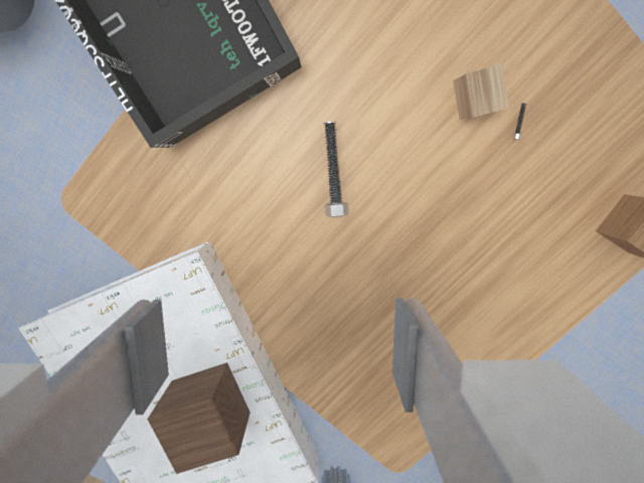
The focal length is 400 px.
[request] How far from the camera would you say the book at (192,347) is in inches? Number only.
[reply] 11.9
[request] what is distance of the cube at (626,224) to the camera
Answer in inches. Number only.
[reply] 11.5
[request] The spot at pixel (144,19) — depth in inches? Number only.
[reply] 10.9
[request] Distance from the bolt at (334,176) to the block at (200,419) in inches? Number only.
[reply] 7.5
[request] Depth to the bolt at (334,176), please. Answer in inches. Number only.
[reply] 11.6
